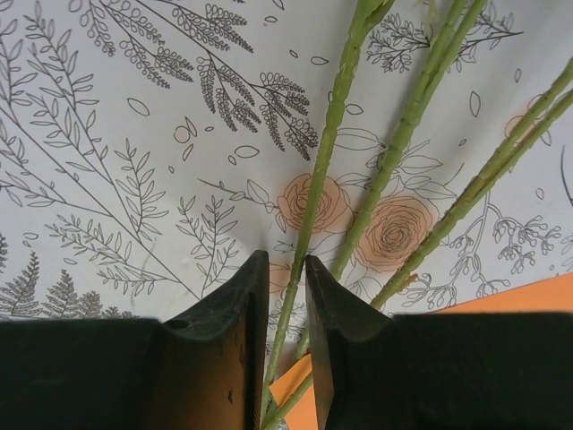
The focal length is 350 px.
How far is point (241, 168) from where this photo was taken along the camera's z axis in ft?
0.438

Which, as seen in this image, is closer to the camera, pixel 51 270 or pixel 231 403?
pixel 231 403

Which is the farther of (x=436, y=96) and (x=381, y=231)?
(x=381, y=231)

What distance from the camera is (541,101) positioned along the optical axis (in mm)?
135

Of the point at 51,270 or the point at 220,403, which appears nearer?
the point at 220,403

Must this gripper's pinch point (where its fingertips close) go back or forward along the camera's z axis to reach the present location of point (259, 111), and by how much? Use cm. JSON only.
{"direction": "back", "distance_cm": 2.5}

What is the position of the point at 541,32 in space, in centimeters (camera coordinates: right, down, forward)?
(9.2, -6.5, 12.3)

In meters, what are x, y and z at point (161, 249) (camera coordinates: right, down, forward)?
(-0.050, 0.014, 0.145)

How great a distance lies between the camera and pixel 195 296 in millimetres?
158

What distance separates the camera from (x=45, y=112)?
0.116 meters

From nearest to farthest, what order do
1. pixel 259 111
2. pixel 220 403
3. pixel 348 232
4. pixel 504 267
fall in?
1. pixel 220 403
2. pixel 259 111
3. pixel 348 232
4. pixel 504 267

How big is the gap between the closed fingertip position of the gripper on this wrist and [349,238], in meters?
0.029

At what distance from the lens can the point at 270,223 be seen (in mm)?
146

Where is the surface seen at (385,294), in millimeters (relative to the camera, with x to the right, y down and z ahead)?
(50, 38, 171)

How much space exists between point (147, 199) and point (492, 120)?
0.454 feet

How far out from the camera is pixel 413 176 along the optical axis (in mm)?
143

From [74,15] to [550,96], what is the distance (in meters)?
0.170

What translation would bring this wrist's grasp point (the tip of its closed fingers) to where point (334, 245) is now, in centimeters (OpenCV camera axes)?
(2.1, -0.5, 0.5)

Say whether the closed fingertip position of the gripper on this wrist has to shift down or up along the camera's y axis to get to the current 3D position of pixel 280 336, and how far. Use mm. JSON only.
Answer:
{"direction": "down", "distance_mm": 41}

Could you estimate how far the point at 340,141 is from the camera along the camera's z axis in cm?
13.3

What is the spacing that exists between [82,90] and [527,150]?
171 mm

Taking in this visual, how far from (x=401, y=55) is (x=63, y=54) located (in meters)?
0.111

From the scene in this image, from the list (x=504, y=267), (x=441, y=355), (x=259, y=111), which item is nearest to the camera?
(x=441, y=355)

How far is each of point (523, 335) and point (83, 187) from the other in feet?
0.455

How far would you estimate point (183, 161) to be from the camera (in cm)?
12.9

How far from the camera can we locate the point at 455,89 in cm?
12.9

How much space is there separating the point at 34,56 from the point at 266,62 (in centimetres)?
7.3
